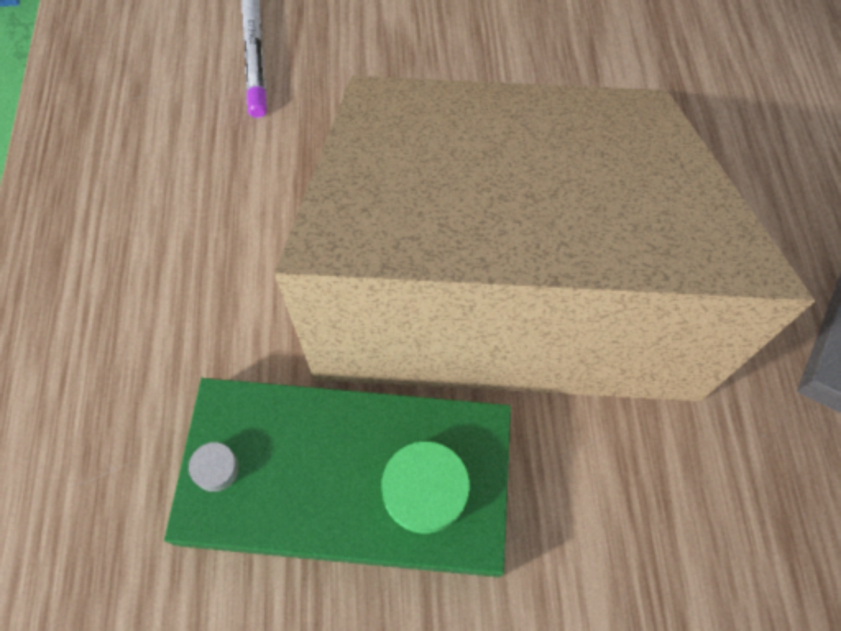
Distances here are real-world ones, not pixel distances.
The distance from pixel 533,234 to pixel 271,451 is 11 cm.
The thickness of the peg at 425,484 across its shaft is 3 cm.
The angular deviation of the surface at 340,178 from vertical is 60 deg.
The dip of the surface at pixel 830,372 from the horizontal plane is 0 deg.
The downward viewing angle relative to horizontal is 65 deg.
